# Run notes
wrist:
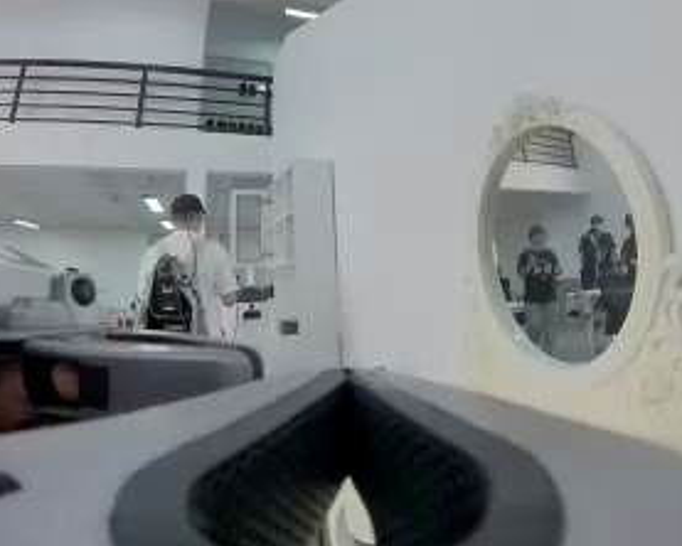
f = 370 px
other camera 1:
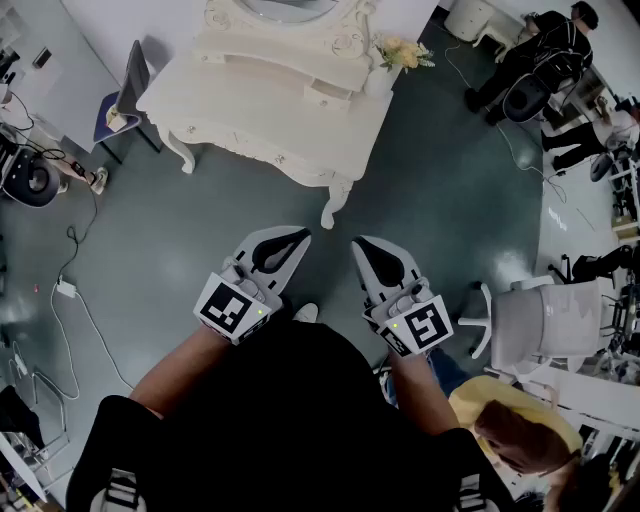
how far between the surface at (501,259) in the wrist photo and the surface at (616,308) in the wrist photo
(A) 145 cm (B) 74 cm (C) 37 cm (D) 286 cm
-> C
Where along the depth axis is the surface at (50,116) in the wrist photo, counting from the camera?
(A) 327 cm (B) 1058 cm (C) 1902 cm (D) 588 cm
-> A
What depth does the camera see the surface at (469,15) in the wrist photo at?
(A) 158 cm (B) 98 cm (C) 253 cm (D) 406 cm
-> B
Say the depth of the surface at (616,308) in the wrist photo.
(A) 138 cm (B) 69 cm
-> B
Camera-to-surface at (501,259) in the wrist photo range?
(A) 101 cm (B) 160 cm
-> A
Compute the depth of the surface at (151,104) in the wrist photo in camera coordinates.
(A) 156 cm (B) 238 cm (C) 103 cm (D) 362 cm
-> D
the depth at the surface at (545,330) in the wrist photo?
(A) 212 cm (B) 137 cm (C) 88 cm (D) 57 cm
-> C
